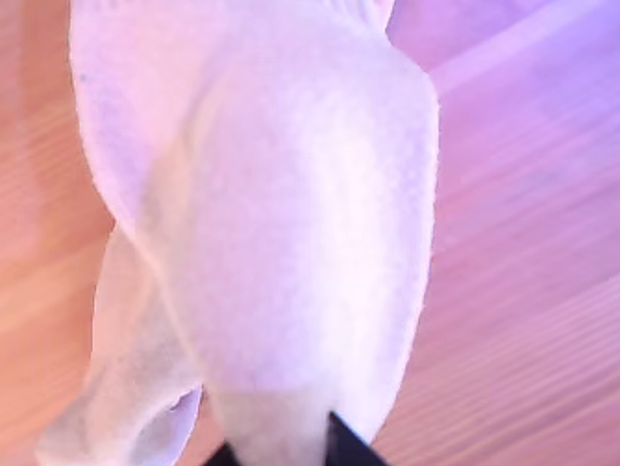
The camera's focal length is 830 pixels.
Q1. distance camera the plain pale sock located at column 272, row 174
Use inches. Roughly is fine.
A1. 5 inches

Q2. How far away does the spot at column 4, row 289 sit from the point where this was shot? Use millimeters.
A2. 286 millimeters

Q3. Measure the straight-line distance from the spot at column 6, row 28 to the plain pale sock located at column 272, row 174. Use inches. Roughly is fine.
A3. 7 inches

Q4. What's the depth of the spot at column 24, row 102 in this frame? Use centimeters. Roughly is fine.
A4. 27 centimeters

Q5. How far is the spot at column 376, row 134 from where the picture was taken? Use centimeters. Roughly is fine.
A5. 14 centimeters

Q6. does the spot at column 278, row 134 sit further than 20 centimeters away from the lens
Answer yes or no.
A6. no

